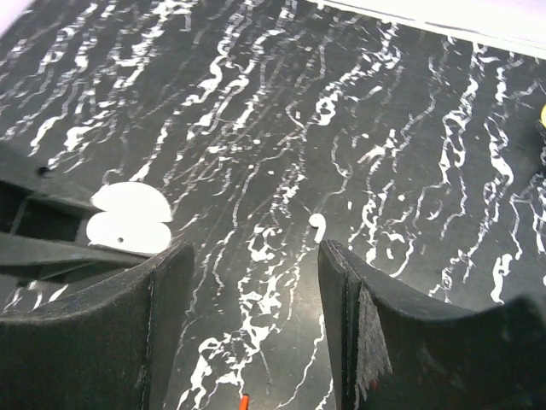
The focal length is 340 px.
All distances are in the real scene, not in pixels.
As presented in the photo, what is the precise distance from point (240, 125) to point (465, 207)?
289mm

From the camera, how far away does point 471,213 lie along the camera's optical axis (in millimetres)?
368

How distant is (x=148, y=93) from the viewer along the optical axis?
1.577ft

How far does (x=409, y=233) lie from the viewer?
36.8cm

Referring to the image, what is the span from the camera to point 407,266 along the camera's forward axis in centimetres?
35.5

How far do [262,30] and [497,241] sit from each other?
42.2 cm

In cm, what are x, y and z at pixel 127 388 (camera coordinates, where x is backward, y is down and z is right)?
(-7.9, 4.2, -3.5)

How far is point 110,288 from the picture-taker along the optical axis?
89 mm

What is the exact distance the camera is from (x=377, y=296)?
0.266ft

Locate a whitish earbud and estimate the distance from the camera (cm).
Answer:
[317,223], 37.9 cm

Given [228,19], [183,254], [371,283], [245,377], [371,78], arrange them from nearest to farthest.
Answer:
[371,283]
[183,254]
[245,377]
[371,78]
[228,19]

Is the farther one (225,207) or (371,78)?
(371,78)

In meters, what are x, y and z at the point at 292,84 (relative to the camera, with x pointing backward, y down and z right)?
(-0.458, -0.168, 0.025)

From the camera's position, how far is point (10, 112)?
19.61 inches

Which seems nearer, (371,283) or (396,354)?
(396,354)

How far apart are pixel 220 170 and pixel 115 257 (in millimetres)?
224

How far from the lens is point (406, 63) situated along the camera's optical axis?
45.0cm

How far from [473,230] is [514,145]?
0.399 feet
